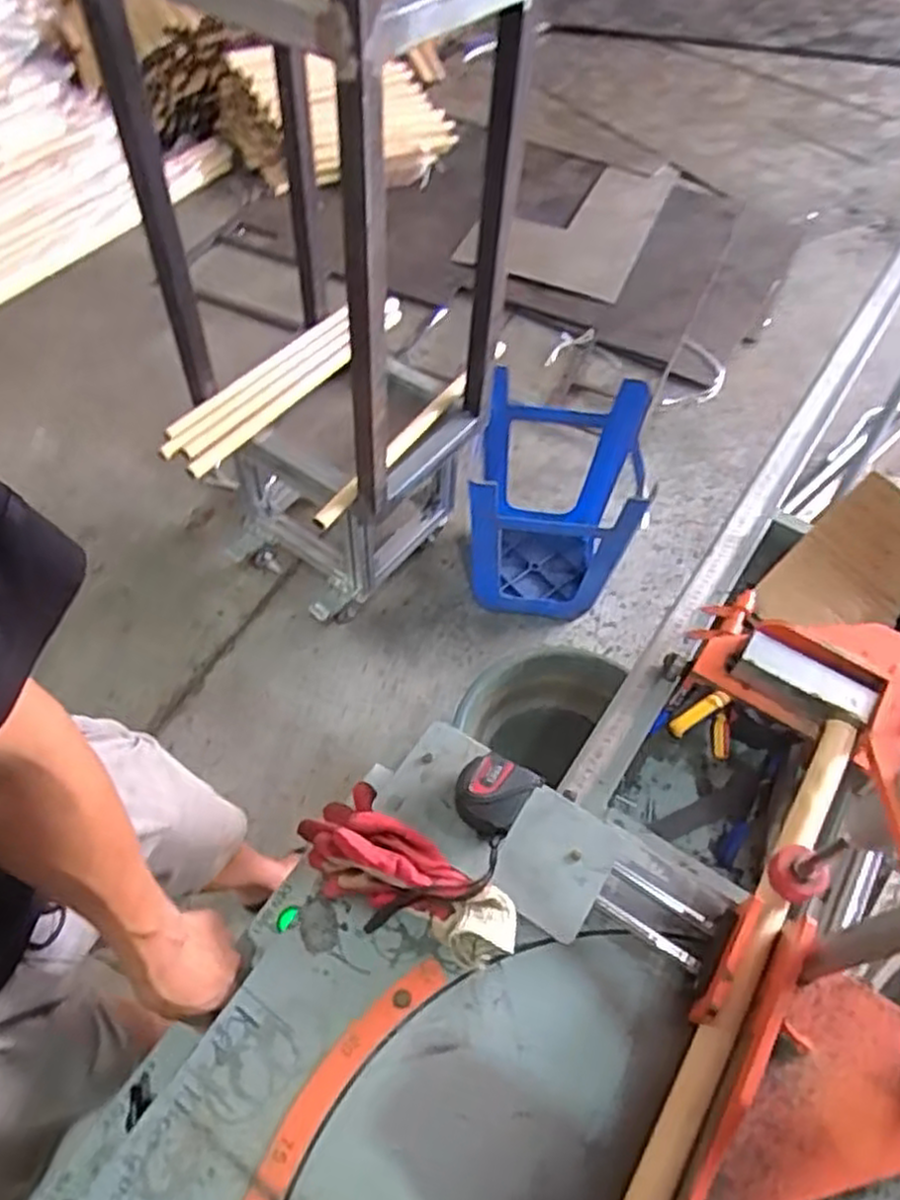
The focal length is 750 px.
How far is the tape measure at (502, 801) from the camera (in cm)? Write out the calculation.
Edge pixels: (527, 769), (478, 836)
Actual span ≈ 7.2 cm
Span in pixels = √((527 - 478)² + (836 - 769)²) = 83 px
Distance from the camera = focal length × actual span / span in pixels = 750 × 7.2 / 83 = 65.1 cm
